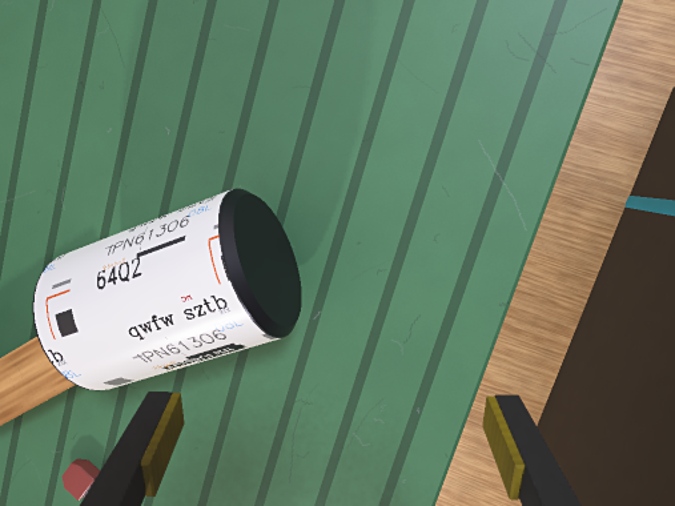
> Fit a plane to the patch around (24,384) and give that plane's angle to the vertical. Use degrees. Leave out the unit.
90
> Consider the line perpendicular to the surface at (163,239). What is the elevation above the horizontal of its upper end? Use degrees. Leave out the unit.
48
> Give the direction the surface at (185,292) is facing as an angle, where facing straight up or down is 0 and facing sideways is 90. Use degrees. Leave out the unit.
1
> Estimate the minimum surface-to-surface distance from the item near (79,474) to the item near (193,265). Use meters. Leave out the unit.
0.087
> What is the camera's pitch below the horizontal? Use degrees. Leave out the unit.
74
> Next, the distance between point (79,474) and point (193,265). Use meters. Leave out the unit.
0.199
